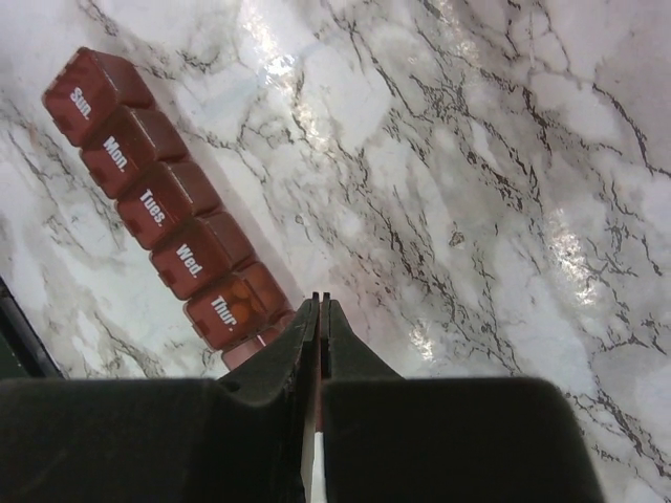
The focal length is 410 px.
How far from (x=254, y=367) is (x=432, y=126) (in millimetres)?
118

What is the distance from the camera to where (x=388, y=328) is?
0.628 ft

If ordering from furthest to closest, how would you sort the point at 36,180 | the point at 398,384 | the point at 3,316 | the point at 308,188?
the point at 3,316, the point at 36,180, the point at 308,188, the point at 398,384

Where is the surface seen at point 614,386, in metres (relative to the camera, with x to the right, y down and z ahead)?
(0.114, 0.054, 0.167)

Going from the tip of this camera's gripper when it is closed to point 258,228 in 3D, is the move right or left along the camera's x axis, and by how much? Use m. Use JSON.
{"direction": "left", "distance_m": 0.032}

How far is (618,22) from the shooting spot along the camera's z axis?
0.13m

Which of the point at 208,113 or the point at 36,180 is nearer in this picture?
the point at 208,113

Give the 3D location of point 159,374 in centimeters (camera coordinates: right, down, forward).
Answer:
(-10.8, 7.3, 24.7)

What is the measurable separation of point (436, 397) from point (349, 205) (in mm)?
151

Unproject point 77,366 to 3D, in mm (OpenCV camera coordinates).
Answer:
(-173, 75, 270)

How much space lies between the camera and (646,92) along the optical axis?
0.447ft

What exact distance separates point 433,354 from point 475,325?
0.02 meters

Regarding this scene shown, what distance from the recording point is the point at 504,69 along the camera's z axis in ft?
0.48

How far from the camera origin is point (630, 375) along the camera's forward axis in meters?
0.16

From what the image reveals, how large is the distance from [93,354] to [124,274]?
2.75 inches

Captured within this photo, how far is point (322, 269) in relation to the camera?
193mm

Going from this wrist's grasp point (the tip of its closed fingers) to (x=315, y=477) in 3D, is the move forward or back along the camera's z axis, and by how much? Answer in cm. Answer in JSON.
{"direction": "back", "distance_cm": 8.4}

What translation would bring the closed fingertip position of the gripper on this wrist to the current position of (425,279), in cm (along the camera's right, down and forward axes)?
(4.4, -0.9, 3.0)

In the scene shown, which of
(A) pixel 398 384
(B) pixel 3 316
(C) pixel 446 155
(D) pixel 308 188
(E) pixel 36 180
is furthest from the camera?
(B) pixel 3 316

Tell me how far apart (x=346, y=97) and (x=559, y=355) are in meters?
0.14

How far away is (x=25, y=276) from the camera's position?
0.26m

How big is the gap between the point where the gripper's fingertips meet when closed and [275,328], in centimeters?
4.5

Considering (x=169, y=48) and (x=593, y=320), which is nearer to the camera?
(x=593, y=320)

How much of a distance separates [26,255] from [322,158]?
0.21 metres

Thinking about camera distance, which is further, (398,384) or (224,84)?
(224,84)

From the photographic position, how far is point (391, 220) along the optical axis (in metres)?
0.18

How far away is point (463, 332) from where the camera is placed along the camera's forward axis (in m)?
0.18
